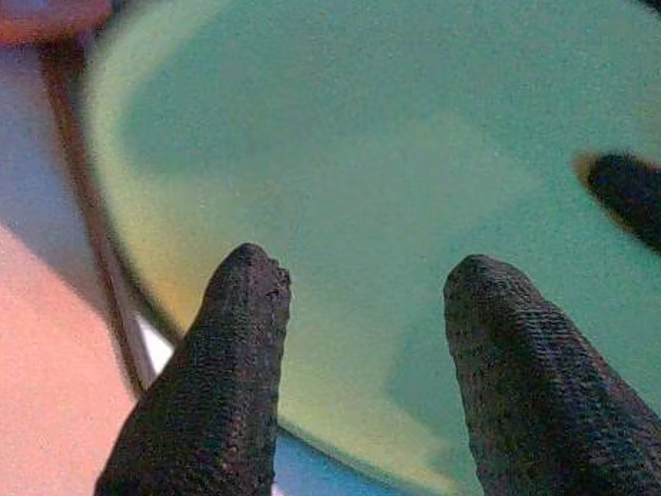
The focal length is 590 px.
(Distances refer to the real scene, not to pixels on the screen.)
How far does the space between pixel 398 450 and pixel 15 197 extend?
137mm

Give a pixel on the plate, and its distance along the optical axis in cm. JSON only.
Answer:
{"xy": [427, 183], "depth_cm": 20.4}

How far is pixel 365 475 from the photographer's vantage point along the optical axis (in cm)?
15.1

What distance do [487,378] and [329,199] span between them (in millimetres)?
120

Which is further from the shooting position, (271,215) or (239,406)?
(271,215)

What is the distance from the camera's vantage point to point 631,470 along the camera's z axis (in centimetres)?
5.7

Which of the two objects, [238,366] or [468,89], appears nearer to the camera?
[238,366]

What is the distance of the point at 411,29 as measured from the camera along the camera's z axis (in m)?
0.214

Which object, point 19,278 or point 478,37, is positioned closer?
point 19,278

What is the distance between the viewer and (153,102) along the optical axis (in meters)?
0.186

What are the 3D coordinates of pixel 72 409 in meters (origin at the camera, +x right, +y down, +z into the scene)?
(-0.062, 0.039, 0.137)

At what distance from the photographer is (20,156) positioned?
195 mm

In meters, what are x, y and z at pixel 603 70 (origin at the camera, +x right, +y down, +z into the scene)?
(0.104, -0.068, 0.223)

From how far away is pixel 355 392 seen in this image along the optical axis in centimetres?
15.9

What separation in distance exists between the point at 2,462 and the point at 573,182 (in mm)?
195

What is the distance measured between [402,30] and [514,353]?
0.168 metres

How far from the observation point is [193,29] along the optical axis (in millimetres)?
191

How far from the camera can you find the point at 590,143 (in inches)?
8.54
